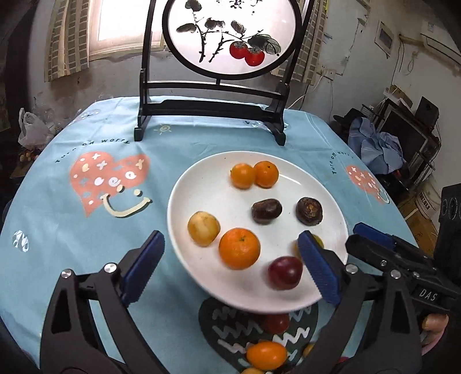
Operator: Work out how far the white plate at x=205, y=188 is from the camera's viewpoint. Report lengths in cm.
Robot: Roughly 26.0cm
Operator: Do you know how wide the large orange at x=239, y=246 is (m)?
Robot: Roughly 0.045m
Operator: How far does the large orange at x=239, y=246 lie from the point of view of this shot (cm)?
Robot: Roughly 17.2cm
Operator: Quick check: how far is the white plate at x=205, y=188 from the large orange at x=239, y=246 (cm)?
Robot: Roughly 11.4cm
